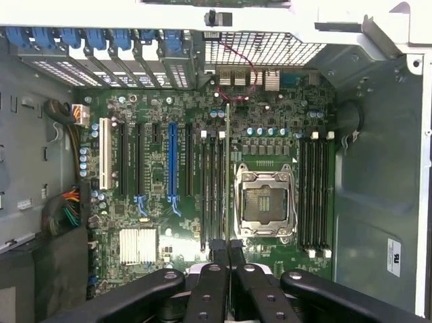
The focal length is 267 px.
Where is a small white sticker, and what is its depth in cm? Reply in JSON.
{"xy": [394, 255], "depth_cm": 23.2}
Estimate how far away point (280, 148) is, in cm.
33.4
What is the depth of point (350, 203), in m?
0.31
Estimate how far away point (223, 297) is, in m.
0.08
